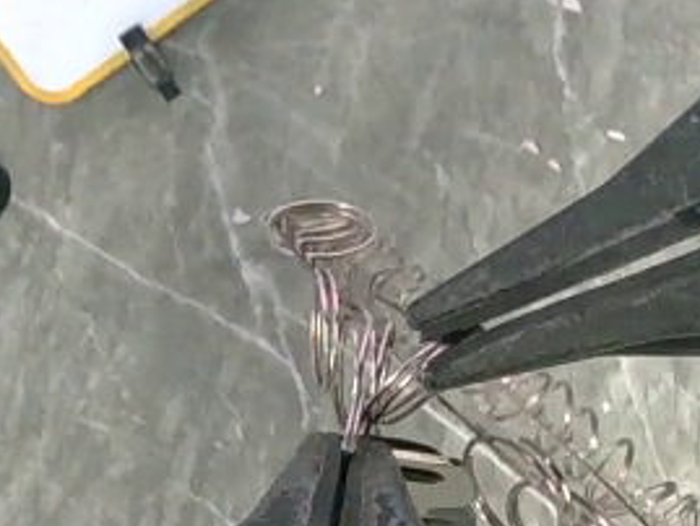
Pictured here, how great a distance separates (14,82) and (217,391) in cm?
22.7

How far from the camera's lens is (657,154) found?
122 millimetres

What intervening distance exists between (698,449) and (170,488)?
0.243 m

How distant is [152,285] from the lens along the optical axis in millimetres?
522

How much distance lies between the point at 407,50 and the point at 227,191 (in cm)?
11.6

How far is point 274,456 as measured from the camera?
0.474 meters

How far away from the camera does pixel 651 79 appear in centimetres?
48.3

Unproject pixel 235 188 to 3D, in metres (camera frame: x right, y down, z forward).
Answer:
(-0.058, -0.037, 0.527)

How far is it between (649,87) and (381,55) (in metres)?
0.135

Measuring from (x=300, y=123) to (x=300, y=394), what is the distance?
0.141 m

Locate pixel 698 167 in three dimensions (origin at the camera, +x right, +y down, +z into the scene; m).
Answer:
(0.041, -0.011, 0.118)

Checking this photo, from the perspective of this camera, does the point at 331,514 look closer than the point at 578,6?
Yes

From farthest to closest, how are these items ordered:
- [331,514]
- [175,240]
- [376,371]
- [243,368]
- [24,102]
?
[24,102] → [175,240] → [243,368] → [376,371] → [331,514]

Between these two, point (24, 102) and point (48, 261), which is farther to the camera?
point (24, 102)

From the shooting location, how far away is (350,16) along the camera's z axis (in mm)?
541

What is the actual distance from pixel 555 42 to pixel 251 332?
0.205 metres

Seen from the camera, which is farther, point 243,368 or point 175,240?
point 175,240

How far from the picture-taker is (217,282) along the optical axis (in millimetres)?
513

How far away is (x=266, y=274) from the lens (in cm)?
50.6

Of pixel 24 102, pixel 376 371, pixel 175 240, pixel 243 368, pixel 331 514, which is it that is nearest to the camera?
pixel 331 514

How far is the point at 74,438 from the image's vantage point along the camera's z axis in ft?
1.662

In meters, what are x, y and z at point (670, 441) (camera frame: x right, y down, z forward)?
(0.137, 0.076, 0.426)

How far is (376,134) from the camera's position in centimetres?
51.4
